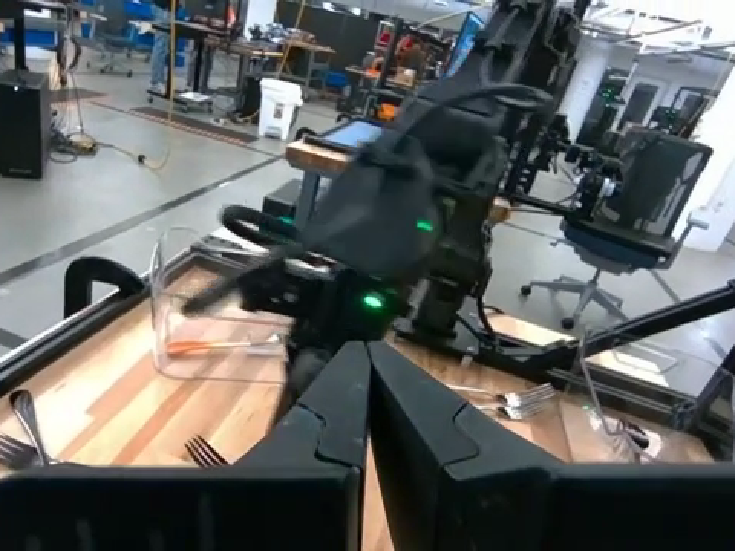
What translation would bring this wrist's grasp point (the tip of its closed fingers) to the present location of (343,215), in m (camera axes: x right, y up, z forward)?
(-0.013, 0.052, 0.157)

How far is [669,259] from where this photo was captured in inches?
101.29

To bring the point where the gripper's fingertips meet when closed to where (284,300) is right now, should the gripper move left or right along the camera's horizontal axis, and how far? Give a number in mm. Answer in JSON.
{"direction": "left", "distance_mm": 57}

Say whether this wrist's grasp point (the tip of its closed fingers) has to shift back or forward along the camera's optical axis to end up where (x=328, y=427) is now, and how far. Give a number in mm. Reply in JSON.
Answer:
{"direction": "back", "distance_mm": 43}

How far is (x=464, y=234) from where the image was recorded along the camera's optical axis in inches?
24.23

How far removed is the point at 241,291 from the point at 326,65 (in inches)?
210.33

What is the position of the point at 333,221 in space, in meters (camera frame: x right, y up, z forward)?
(-0.019, 0.029, 0.270)

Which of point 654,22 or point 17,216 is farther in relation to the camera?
point 654,22

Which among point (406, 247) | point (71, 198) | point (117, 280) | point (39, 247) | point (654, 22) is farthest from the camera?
point (654, 22)

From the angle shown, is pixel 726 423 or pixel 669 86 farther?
pixel 669 86

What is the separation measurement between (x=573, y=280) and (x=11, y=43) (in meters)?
4.605

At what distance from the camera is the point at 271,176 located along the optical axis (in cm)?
437.9

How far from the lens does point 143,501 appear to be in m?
0.034

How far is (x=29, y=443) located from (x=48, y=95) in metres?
3.546

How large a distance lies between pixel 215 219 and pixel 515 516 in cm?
338.0

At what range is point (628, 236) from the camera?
2.560 meters

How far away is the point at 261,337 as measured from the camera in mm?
595

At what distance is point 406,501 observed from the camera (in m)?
0.075

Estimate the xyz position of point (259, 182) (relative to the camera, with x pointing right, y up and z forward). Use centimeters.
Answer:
(-92.3, 78.5, 415.3)

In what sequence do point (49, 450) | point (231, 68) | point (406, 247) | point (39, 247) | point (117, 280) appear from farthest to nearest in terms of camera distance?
point (231, 68), point (39, 247), point (117, 280), point (49, 450), point (406, 247)

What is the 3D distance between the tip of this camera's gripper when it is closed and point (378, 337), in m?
0.239

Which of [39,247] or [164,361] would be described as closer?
[164,361]

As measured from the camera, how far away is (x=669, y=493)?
0.123 feet

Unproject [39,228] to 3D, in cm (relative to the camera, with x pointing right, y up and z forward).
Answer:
(-177.9, 25.3, 252.3)

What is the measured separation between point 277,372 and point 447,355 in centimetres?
24.5

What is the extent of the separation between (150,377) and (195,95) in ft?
18.450

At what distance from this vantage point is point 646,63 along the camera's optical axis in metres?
4.557
